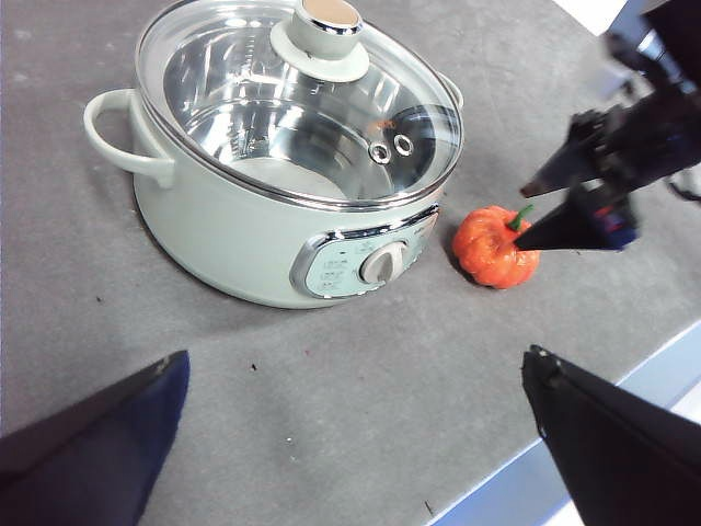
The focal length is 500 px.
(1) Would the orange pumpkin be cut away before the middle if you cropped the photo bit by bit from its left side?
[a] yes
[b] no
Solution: b
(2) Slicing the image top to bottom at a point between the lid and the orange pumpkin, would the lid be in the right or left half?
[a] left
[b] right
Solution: a
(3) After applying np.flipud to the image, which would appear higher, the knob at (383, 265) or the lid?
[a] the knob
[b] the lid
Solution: a
